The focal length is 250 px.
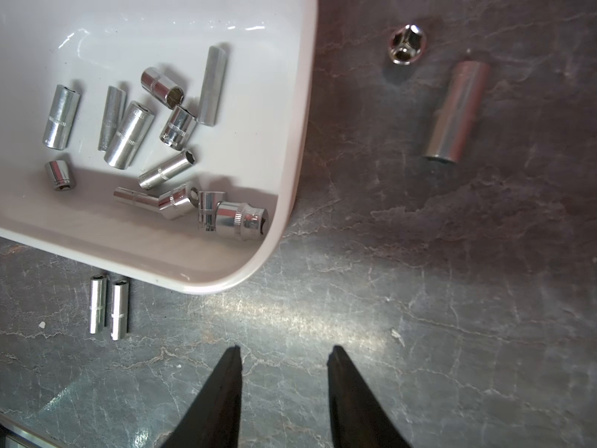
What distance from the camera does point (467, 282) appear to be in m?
0.158

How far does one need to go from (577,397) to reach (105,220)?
0.329m

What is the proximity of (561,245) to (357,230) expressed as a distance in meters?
0.107

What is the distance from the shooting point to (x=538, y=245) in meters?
0.149

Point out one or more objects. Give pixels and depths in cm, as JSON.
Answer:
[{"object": "long socket", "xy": [457, 111], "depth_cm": 13.5}]

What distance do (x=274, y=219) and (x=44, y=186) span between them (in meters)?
0.231

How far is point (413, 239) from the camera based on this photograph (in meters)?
0.162

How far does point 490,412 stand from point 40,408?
1.331 ft

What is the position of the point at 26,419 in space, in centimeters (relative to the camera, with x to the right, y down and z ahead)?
(-29.7, 19.9, 25.5)

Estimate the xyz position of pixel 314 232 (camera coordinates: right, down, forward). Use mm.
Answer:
(10, 5, 174)

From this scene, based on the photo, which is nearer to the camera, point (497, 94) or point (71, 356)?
point (497, 94)

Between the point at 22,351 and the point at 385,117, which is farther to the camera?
the point at 22,351

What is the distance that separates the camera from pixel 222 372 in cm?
7.9

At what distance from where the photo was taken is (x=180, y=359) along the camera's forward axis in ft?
0.678

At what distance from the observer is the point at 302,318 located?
18.2 cm

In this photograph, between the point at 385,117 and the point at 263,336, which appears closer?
the point at 385,117

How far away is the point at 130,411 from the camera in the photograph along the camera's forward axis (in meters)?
0.223

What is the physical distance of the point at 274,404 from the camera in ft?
0.633
